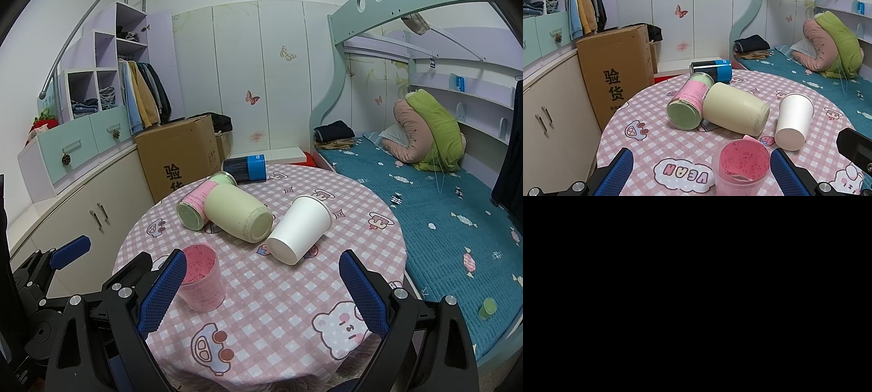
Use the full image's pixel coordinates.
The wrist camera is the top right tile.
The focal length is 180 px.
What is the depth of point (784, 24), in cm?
175.4
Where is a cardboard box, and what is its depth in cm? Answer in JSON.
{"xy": [617, 75], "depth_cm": 102.6}
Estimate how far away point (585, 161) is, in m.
0.91
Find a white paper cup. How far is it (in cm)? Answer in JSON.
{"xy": [792, 121], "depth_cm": 25.8}
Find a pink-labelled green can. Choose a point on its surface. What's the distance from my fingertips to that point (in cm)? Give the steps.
Where the fingertips would meet: pixel (701, 145), depth ≈ 13.1 cm
Pink-labelled green can: pixel (691, 102), depth ≈ 30.9 cm
Forward = object depth − fingertip depth = 30.9 − 13.1 = 17.8 cm
Right of the fingertips ≈ -1.9 cm
Down from the fingertips ≈ -3.1 cm
Total distance = √(forward² + right² + down²) = √(17.8² + (-1.9)² + (-3.1)²) = 18.2 cm
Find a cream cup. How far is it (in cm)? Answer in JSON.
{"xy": [736, 113], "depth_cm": 29.0}
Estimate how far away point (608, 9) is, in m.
1.32
